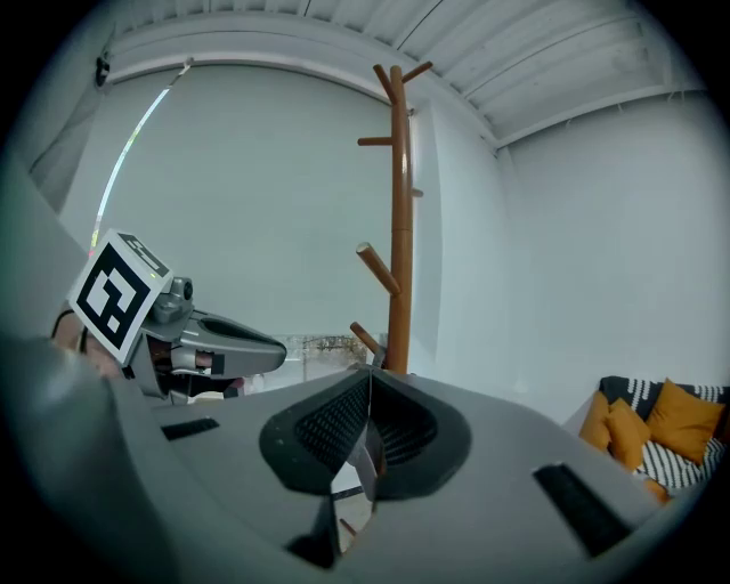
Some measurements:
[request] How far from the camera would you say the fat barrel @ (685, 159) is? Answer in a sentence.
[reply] I'd need a view that shows the fat barrel, and this one doesn't.
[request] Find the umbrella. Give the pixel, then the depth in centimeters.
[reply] No umbrella in view, so I can't say.
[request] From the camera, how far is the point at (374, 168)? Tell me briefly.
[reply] Approximately 91.4cm.
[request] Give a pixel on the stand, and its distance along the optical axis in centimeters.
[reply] (398, 216), 24.9cm
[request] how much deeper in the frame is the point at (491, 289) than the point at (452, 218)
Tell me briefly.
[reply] Roughly 22.3cm farther from the camera.
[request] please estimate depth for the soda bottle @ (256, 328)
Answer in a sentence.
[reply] I don't see any soda bottle in this image.
